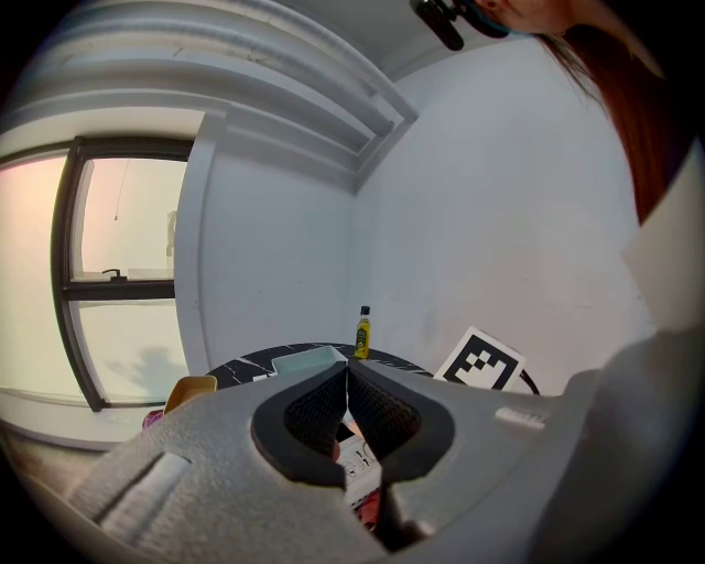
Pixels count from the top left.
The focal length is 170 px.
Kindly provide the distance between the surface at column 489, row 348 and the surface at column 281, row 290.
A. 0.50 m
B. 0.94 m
B.
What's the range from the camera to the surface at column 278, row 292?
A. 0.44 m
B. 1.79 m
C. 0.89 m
C.
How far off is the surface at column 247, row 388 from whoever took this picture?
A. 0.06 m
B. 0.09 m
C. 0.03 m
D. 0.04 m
A.
